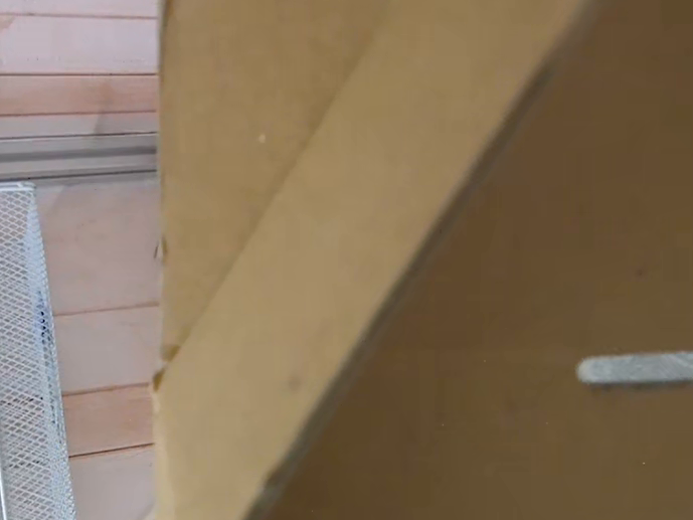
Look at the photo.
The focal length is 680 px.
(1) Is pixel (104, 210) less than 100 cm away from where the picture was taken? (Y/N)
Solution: Y
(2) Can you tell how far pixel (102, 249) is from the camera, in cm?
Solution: The camera is 63.5 cm from pixel (102, 249).
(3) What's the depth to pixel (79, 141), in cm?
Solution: Its depth is about 62.7 cm.
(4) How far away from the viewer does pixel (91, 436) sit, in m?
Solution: Maybe 0.578 m.
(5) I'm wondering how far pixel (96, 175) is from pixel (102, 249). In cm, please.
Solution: Somewhere around 6.9 cm.
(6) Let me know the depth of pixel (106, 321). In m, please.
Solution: 0.616 m or so.
